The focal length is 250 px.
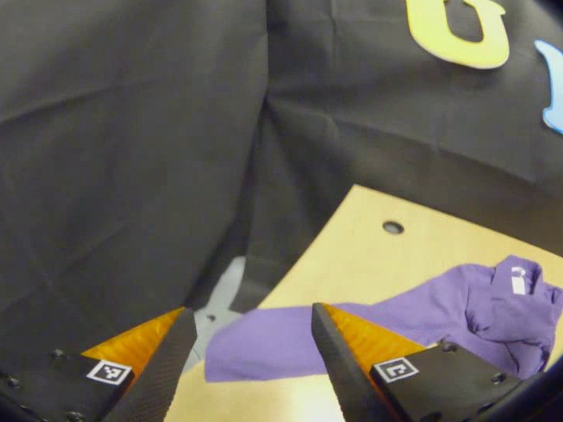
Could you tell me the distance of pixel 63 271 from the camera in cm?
43.1

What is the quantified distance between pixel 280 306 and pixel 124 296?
0.55m

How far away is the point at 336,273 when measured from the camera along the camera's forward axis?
487 millimetres

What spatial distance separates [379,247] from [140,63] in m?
0.80

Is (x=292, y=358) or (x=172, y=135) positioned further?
(x=172, y=135)

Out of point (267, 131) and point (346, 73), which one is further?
point (267, 131)

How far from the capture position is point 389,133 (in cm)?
75.6

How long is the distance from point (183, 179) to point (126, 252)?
0.32 meters

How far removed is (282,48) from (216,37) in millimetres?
298

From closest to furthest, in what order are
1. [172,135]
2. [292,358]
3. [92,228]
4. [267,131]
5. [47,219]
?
[292,358] → [47,219] → [92,228] → [172,135] → [267,131]

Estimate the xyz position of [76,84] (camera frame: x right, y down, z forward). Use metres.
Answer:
(-0.439, -0.310, 0.337)

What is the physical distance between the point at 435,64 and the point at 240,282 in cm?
137.3

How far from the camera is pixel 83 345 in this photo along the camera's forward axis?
47.8 cm

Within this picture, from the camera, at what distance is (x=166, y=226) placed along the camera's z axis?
29.38 inches

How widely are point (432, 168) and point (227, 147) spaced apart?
74.2 cm

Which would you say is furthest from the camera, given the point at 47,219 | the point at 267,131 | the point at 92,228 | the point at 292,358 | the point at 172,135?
the point at 267,131

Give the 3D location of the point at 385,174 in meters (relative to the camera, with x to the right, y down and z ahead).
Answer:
(0.374, -0.143, 0.832)

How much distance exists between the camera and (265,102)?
975 mm

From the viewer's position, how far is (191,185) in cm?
79.4

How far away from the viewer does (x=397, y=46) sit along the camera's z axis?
0.58 meters

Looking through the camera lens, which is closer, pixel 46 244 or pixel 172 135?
pixel 46 244

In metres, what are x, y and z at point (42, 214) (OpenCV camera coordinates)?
(-0.520, 0.019, 0.360)

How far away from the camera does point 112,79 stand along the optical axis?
0.41 meters
